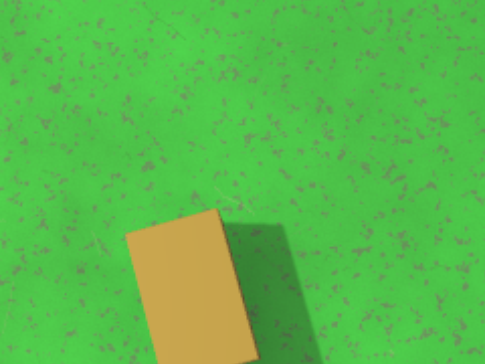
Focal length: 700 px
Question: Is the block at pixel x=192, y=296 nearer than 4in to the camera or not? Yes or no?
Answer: No.

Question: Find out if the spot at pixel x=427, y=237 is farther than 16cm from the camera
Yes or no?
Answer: Yes.

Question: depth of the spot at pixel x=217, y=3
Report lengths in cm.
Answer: ~26.9cm.

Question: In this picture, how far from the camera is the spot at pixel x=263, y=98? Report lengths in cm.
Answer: ~25.9cm.

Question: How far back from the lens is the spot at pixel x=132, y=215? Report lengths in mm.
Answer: ~250mm.

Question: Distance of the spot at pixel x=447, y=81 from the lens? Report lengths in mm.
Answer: ~256mm.

